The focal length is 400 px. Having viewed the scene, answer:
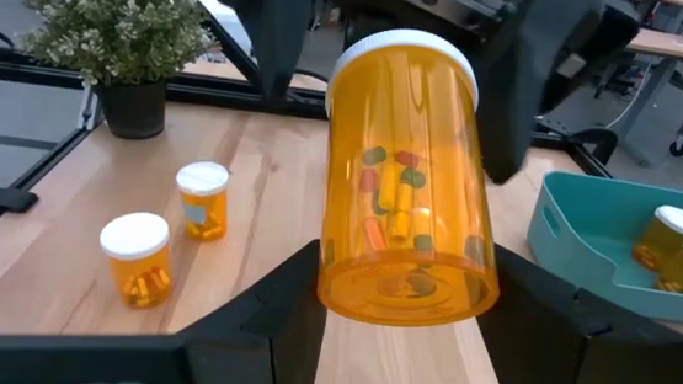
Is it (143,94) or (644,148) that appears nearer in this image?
(143,94)

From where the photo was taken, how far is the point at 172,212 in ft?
1.365

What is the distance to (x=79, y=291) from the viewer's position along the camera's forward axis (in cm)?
32.8

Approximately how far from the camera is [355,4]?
16.3 centimetres

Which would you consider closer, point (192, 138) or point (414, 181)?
point (414, 181)

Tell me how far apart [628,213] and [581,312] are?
1.617 feet

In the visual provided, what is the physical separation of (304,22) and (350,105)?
0.025 meters

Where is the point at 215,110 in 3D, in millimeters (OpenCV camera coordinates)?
(-189, -124, 609)

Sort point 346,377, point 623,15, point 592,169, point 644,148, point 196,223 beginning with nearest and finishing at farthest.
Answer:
point 623,15, point 346,377, point 196,223, point 592,169, point 644,148

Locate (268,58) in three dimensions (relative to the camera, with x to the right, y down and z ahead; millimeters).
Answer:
(-18, -33, 98)

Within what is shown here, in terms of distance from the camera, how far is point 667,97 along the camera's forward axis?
3.154 m

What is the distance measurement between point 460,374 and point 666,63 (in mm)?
3291

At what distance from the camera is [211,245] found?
387 millimetres

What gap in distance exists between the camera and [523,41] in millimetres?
127

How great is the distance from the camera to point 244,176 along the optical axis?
0.483 m

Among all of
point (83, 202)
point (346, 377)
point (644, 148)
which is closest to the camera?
point (346, 377)

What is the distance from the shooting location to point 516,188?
0.548 meters

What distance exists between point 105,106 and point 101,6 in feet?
0.429

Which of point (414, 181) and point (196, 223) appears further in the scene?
point (196, 223)

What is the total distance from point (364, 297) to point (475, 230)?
0.027 metres

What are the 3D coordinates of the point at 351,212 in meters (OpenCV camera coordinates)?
(0.002, 0.004, 0.084)

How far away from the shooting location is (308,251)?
0.098 m

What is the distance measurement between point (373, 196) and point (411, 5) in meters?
0.108
